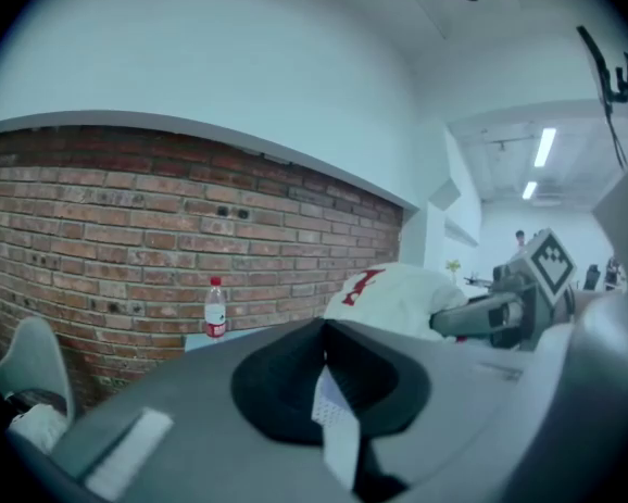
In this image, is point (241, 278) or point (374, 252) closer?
point (241, 278)

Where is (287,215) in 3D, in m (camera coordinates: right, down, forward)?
(-0.107, -0.143, 0.643)

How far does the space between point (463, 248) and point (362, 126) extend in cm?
336.1

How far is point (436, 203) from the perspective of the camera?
1.01 meters

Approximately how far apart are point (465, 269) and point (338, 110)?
4.06m

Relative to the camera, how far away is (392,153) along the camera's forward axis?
2.529 ft

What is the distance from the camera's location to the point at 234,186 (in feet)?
1.70

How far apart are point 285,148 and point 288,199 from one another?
0.674ft

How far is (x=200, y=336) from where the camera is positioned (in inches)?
19.41

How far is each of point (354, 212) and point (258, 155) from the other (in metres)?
0.54

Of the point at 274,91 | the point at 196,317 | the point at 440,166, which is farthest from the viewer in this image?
the point at 440,166

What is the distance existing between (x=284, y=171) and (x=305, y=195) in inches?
5.29

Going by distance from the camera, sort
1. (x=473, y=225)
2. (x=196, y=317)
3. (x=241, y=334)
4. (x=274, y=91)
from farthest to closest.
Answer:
(x=473, y=225), (x=241, y=334), (x=196, y=317), (x=274, y=91)

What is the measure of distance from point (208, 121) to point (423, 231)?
1250mm

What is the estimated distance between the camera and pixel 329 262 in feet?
2.57

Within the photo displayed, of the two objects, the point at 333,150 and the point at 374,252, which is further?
the point at 374,252

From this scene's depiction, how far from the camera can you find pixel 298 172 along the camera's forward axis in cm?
63.9

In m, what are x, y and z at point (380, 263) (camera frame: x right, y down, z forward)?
(0.431, 0.081, 1.015)

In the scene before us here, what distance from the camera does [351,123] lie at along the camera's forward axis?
58.9 cm

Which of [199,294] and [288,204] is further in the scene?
[288,204]

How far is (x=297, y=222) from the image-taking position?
0.67 metres

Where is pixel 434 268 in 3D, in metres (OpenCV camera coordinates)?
(0.919, 0.148, 1.090)

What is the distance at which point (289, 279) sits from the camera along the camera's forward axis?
680 mm
